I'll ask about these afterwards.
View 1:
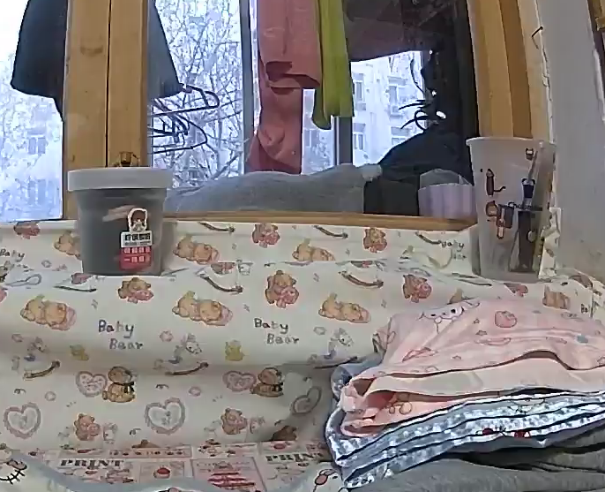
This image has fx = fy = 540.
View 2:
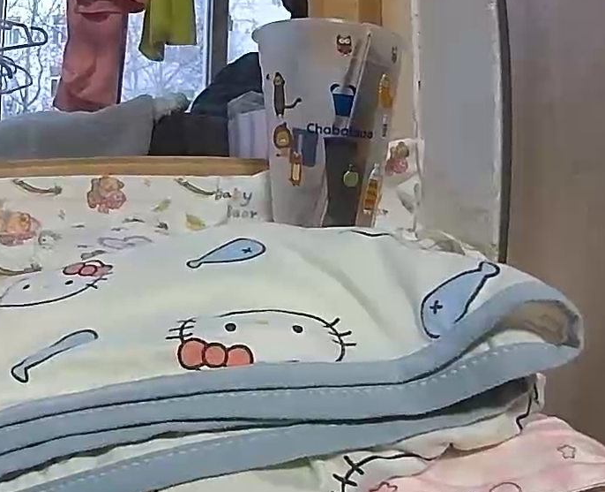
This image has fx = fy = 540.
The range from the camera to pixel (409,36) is 19 in.
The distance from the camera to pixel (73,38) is 31 in.
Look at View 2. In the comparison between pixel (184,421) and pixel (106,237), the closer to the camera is pixel (184,421).
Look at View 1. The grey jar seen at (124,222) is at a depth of 19 in.
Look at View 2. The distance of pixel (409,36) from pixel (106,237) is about 13 in.
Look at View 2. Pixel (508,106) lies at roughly 16 in from the camera.
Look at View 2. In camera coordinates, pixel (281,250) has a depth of 8 in.
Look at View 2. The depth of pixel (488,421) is 6 in.
